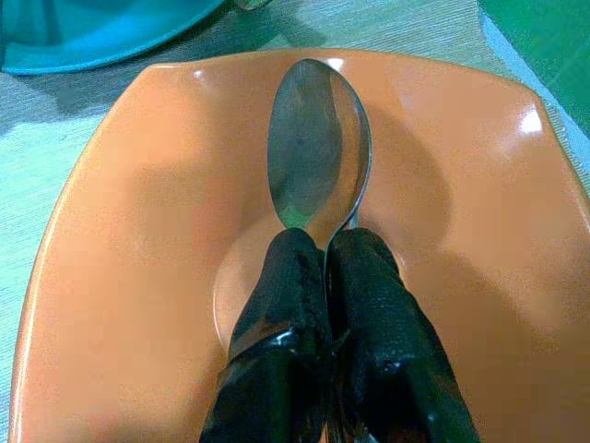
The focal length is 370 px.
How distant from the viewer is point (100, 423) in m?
0.118

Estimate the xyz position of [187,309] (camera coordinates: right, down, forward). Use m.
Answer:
(-0.044, 0.038, 0.157)

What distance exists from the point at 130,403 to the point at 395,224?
0.120m

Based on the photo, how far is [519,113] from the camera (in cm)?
14.6

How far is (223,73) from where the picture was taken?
0.141 m

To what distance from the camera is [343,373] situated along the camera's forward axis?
0.213 ft

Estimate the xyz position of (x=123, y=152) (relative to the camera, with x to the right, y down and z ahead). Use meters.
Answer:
(-0.062, -0.024, 0.139)

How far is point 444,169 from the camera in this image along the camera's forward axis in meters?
0.150

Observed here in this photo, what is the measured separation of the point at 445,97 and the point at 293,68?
0.062 m

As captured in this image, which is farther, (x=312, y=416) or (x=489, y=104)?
(x=489, y=104)

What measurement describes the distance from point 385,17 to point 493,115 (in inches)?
5.16

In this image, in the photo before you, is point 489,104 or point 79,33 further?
point 79,33

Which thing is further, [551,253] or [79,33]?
[79,33]

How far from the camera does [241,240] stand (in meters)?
0.174

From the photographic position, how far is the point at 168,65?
141 mm

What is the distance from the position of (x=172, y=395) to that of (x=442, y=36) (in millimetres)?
246

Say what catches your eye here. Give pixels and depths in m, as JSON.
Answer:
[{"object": "spoon", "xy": [318, 137], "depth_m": 0.122}, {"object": "bowl", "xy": [138, 231], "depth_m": 0.144}]

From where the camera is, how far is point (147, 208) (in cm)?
14.6
